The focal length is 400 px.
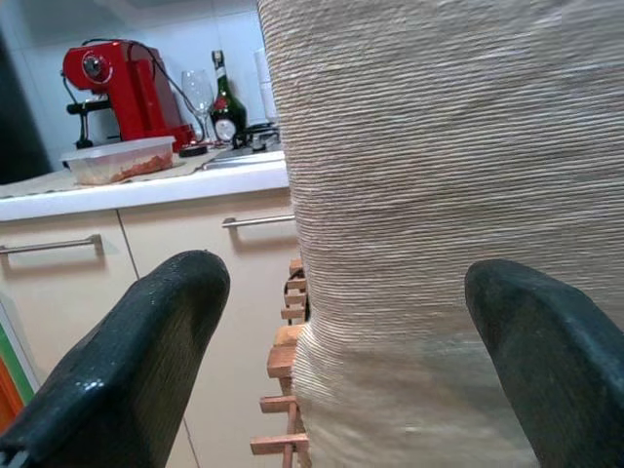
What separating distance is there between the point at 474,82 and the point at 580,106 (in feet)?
0.119

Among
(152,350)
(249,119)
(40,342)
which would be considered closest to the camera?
(152,350)

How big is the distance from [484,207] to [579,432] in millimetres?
97

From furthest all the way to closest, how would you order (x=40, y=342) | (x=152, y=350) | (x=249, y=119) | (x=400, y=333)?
(x=249, y=119), (x=40, y=342), (x=400, y=333), (x=152, y=350)

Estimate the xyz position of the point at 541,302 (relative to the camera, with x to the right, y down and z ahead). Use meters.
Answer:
(0.042, 0.013, 0.074)

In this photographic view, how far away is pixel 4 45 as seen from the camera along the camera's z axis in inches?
41.10

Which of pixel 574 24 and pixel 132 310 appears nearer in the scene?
pixel 132 310

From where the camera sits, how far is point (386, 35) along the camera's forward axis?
0.134m

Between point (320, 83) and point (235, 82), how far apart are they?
1.017 metres

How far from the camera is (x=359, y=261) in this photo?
6.72 inches

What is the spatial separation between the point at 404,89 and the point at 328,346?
12.7 cm

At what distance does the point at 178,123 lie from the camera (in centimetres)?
104.5

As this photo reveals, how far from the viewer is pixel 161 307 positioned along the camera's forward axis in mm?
70

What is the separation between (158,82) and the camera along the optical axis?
0.981 metres

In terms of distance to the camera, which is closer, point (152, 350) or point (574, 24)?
point (152, 350)

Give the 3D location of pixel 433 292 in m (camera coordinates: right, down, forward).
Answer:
(0.050, 0.025, 0.168)

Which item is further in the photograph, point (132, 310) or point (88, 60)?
point (88, 60)

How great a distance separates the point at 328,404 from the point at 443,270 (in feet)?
0.360

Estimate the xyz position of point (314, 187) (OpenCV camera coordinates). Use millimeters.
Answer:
(0, -19, 163)

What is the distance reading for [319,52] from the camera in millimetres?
142

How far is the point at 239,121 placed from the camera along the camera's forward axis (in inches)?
40.43

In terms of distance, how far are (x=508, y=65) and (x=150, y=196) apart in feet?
2.146

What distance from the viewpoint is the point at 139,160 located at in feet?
2.462
